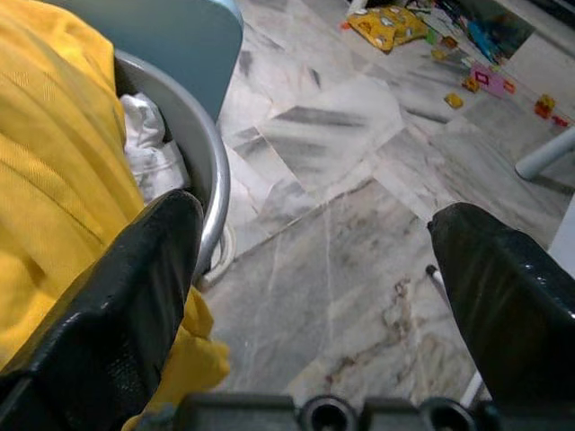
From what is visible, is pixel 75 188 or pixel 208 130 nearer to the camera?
pixel 75 188

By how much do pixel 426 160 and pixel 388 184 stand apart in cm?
22.1

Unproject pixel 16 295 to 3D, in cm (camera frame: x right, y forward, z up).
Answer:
(-12.3, 16.7, -3.8)

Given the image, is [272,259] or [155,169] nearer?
[155,169]

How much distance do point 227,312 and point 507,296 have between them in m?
0.817

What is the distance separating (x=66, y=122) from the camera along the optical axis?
213 mm

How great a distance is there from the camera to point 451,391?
0.883 metres

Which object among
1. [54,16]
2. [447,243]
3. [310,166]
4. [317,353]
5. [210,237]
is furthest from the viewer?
[310,166]

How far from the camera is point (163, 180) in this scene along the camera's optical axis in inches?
14.15

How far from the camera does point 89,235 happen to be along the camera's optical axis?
0.209 metres

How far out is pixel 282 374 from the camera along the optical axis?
79.9 cm

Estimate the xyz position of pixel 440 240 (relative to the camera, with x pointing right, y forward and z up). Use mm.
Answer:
(42, 98, -7)

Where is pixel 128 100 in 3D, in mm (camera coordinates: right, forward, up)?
(-157, 361, 112)

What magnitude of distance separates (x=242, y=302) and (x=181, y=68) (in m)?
0.581

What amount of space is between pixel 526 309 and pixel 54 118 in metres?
0.241

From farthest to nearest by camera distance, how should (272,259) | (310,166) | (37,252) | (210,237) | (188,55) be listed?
(310,166), (272,259), (188,55), (210,237), (37,252)

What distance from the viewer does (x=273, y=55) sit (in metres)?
1.372

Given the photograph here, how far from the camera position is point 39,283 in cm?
17.8

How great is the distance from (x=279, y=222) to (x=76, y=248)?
80.7cm

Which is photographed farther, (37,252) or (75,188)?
(75,188)

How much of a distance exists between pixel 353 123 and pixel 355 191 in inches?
11.74

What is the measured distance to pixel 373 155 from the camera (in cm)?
122.3

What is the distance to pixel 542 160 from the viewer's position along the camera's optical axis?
1306 mm
